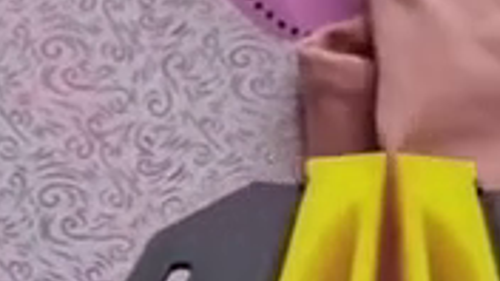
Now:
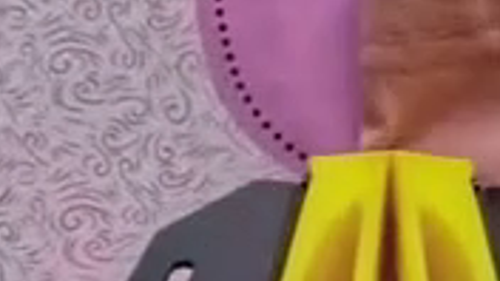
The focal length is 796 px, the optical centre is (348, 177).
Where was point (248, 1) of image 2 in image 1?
out of view
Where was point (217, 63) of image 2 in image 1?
out of view
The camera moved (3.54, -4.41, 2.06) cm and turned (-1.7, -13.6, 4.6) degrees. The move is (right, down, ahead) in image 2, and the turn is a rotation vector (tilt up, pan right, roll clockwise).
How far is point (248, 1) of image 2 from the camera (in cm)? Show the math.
Match in image 1: out of view, so can't triangulate
Depth ~ 18.5 cm
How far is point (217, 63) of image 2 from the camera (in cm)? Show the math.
Match in image 1: out of view, so can't triangulate
Depth ~ 18.5 cm
